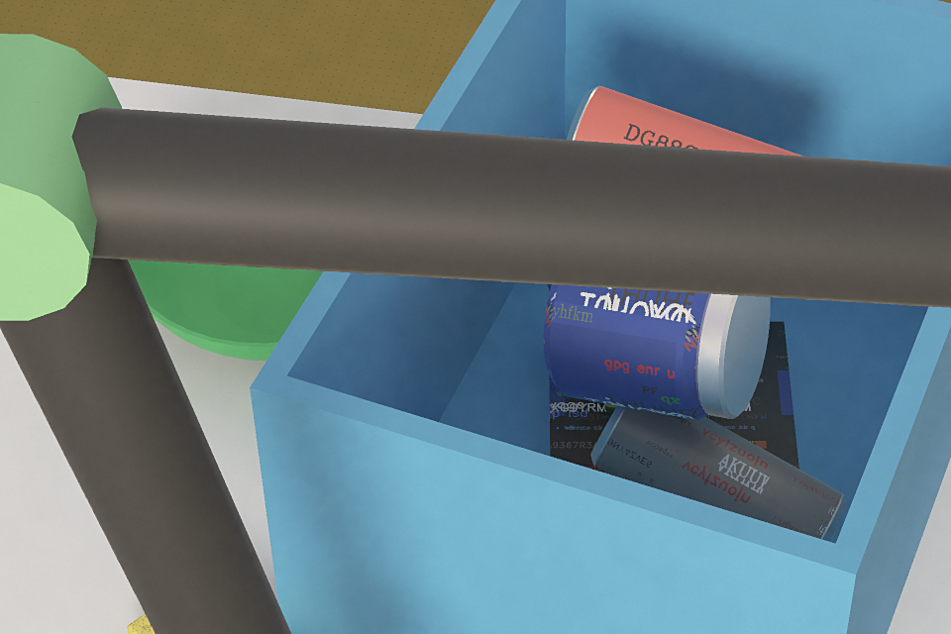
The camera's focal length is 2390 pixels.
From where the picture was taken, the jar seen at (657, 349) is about 4.0 ft away.
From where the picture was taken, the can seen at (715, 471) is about 4.2 ft away.
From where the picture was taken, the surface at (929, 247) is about 2.7 ft away.
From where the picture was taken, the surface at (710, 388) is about 4.0 ft away.
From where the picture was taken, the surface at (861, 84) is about 4.5 ft away.
